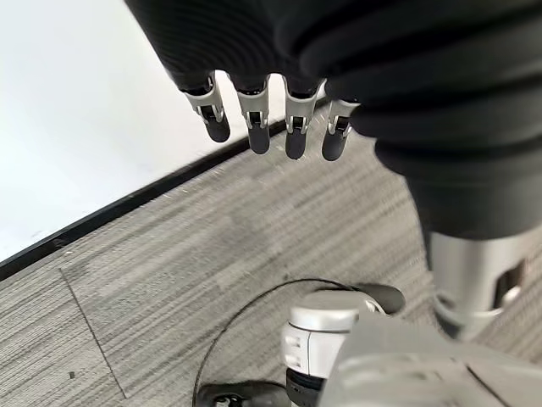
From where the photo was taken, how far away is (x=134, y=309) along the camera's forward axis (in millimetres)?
567

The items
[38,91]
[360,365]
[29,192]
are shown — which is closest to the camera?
[360,365]

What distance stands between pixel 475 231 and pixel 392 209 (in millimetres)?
657

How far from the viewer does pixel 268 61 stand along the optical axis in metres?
0.069

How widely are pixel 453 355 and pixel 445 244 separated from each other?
14.8 cm

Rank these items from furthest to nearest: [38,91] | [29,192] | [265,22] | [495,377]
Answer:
[29,192] → [38,91] → [495,377] → [265,22]

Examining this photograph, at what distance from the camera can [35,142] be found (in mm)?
373

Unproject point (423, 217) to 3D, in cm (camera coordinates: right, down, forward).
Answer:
(4.1, 0.0, 7.6)

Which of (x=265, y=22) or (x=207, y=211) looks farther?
(x=207, y=211)

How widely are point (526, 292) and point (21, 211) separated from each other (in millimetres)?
1094

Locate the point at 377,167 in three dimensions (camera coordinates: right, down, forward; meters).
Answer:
(0.264, -0.133, 0.707)

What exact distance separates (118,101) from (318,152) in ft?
1.514

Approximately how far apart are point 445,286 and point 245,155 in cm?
63.7

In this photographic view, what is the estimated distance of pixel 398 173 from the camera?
70 millimetres

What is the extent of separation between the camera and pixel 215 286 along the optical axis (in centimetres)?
59.1

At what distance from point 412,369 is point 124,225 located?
2.053ft

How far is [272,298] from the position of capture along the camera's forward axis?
0.591 meters

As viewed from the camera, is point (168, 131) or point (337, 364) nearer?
point (337, 364)

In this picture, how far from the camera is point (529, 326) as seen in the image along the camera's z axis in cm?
61.2

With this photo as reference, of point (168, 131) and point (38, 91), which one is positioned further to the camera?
point (168, 131)

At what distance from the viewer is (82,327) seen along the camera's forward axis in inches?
21.43

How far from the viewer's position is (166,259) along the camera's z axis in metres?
0.600

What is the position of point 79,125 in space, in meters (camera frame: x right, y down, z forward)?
(-0.287, -0.133, 0.389)
